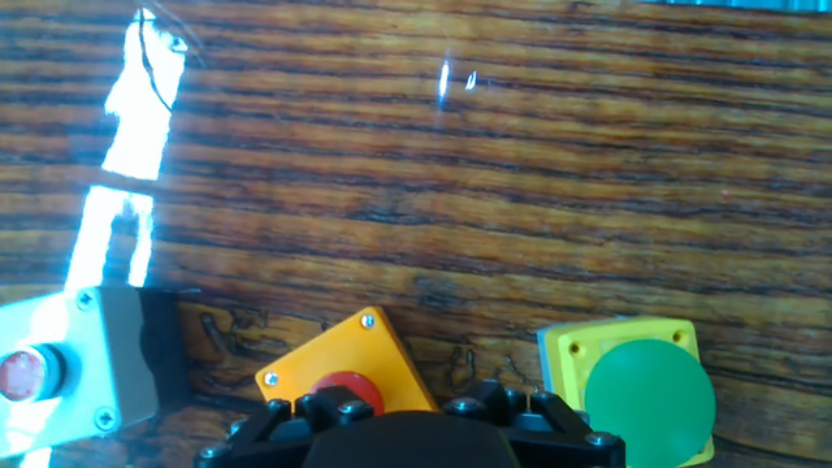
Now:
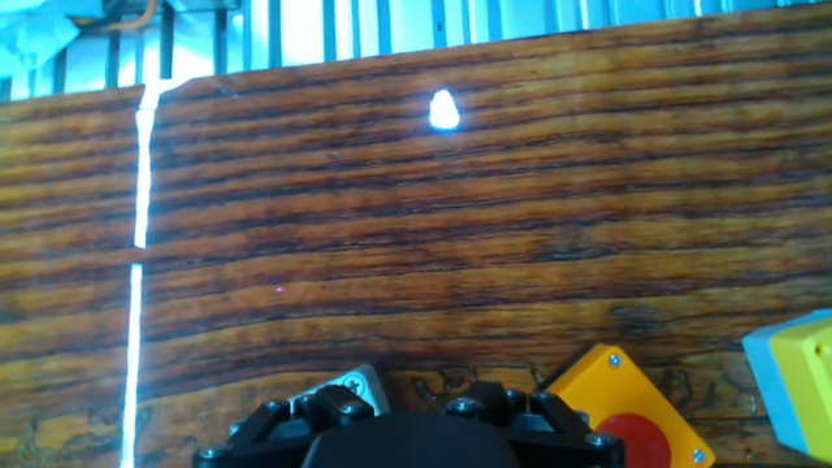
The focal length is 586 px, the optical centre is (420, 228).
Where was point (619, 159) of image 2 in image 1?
[459, 130]
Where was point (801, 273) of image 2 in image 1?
[615, 278]
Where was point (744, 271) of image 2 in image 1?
[557, 265]
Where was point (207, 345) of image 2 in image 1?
[9, 242]
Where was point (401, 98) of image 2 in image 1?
[254, 27]
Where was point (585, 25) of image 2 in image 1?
out of view
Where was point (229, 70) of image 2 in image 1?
out of view
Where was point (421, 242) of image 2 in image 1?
[242, 178]
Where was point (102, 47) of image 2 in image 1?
out of view
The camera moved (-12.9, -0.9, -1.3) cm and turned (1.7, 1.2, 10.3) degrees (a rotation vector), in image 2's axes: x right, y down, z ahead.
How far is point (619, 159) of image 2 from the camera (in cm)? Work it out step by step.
Match in image 1: (459, 130)
Lens distortion: small
Without the rotation = (459, 130) rotated by (-1.7, -1.2, -10.3) degrees = (430, 144)
Shift in x = 430 − 619 = -189 px
Pixels from centre = 430 − 420 = 10 px
Depth = (focal length × move right − pixels from centre × move ahead) ÷ shift = (586 × (-12.9) − 10 × (-1.3)) ÷ (-189) = (-7559.4 − (-13)) ÷ (-189) = -7546.4 ÷ (-189) = 39.9 cm
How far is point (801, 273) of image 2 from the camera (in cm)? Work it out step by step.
Match in image 1: (615, 278)
Lens distortion: small
Without the rotation = (615, 278) rotated by (-1.7, -1.2, -10.3) degrees = (609, 261)
Shift in x = 609 − 801 = -192 px
Pixels from centre = 609 − 420 = 189 px
Depth = (focal length × move right − pixels from centre × move ahead) ÷ shift = (586 × (-12.9) − 189 × (-1.3)) ÷ (-192) = (-7559.4 − (-245.7)) ÷ (-192) = -7313.7 ÷ (-192) = 38.1 cm
